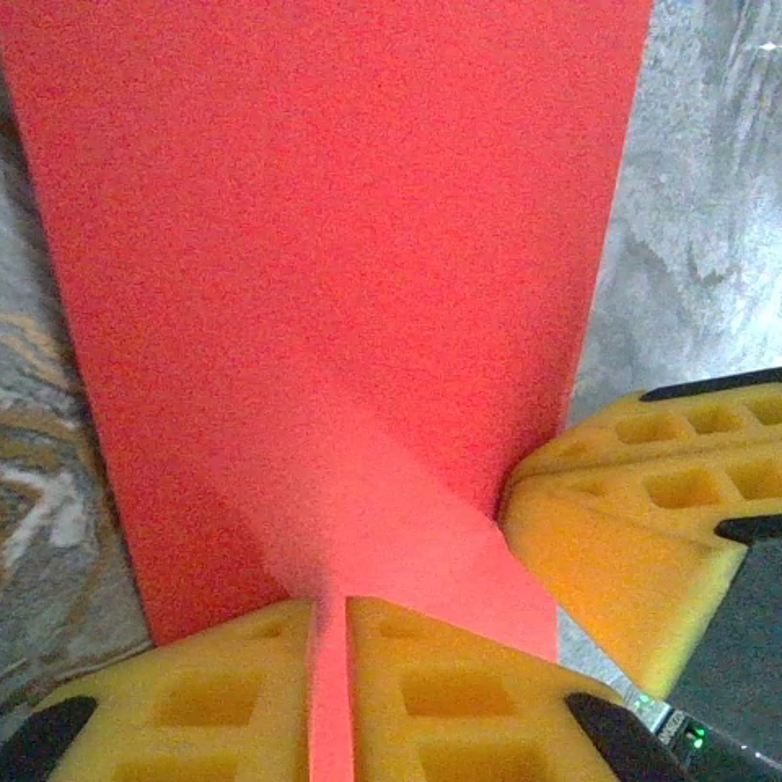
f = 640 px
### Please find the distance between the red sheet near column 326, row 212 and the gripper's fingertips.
0.059 m.

